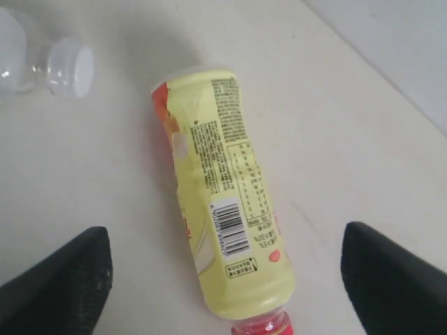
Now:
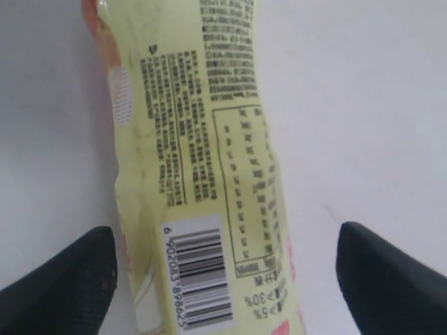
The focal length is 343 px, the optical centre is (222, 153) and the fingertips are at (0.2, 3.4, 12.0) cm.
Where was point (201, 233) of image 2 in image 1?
[228, 206]
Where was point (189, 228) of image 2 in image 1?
[222, 204]
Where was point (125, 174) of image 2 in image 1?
[186, 183]
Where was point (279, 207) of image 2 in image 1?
[265, 193]
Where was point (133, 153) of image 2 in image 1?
[188, 172]
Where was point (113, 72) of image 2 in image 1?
[174, 135]
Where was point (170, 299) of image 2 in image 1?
[217, 241]
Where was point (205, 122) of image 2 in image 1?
[224, 152]
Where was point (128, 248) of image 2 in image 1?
[188, 224]
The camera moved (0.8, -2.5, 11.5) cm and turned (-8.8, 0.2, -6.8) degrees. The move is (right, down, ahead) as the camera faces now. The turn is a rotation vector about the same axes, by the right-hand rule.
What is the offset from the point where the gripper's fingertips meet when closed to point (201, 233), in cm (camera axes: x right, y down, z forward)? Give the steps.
In image 1: (228, 206)
Lens distortion: small
Corrected for the turn = (228, 206) rotated by (8.8, -0.2, 6.8) degrees = (224, 153)
Parallax in y = 153 - 233 = -80 px
Pixels from centre = 153 - 153 = 0 px
Depth = (focal length * move down - pixels from centre * move ahead) / parallax = (343 * (-2.5) - 0 * 11.5) / (-80) = (-857.5 - 0) / (-80) = -857.5 / (-80) = 10.7 cm
Right of the camera = (x - centre x) * depth / focal length = (201 - 222) * 10.7 / 343 = -0.7 cm
Down from the camera = (y - centre y) * depth / focal length = (233 - 153) * 10.7 / 343 = 2.5 cm
From the fingertips = (right, down, depth) - fingertips = (-0.7, 2.5, 10.7) - (0.2, 3.4, 12.0) = (-0.9, -0.9, -1.3) cm
Is that point where the fingertips would close? maybe
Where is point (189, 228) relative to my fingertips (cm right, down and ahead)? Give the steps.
In image 1: (222, 204)
Lens distortion: small
Corrected for the turn = (222, 204) rotated by (8.8, -0.2, 6.8) degrees = (218, 151)
Parallax in y = 151 - 228 = -77 px
Pixels from centre = 151 - 153 = -2 px
Depth = (focal length * move down - pixels from centre * move ahead) / parallax = (343 * (-2.5) - (-2) * 11.5) / (-77) = (-857.5 - (-23)) / (-77) = -834.5 / (-77) = 10.8 cm
Right of the camera = (x - centre x) * depth / focal length = (189 - 222) * 10.8 / 343 = -1.0 cm
Down from the camera = (y - centre y) * depth / focal length = (228 - 153) * 10.8 / 343 = 2.4 cm
From the fingertips = (right, down, depth) - fingertips = (-1.0, 2.4, 10.8) - (0.2, 3.4, 12.0) = (-1.2, -1.0, -1.2) cm
Is that point where the fingertips would close? maybe
